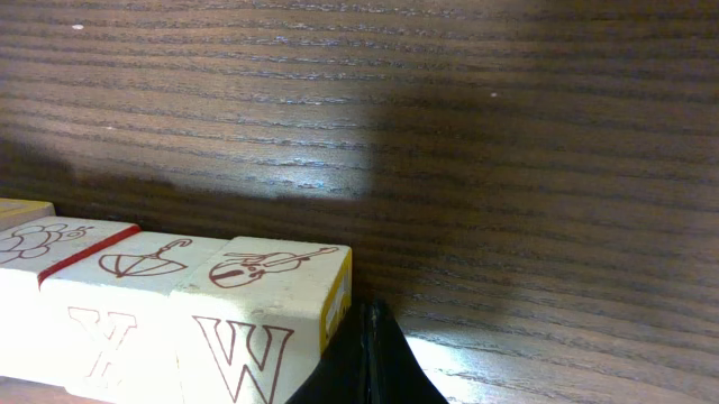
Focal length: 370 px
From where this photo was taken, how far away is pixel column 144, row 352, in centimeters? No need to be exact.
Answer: 8 centimeters
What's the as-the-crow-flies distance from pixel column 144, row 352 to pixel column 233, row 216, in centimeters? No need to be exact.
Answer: 4 centimeters
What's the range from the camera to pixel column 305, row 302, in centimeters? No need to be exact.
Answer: 7 centimeters
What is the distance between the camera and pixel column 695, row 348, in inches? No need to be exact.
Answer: 3 inches
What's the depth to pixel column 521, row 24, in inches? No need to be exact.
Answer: 3 inches
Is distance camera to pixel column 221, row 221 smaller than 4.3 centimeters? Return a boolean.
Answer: false
